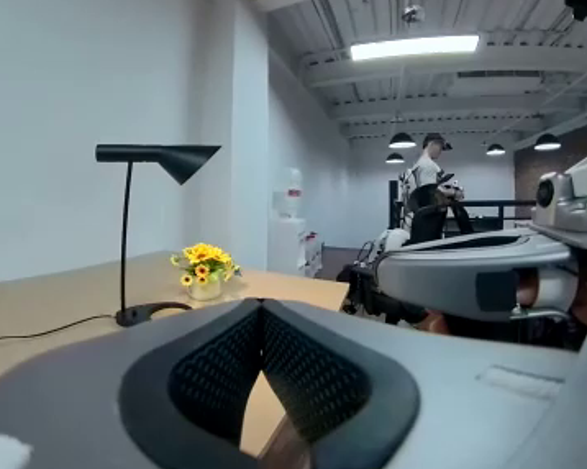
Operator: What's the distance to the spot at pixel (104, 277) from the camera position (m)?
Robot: About 0.785 metres
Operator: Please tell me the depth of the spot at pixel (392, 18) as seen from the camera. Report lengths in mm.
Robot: About 1985 millimetres
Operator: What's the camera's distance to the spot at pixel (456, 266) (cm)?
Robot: About 11.5 centimetres
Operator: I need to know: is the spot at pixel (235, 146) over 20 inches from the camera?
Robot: Yes
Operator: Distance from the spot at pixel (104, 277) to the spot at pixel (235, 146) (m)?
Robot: About 1.025 metres
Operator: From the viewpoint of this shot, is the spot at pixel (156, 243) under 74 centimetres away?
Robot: No
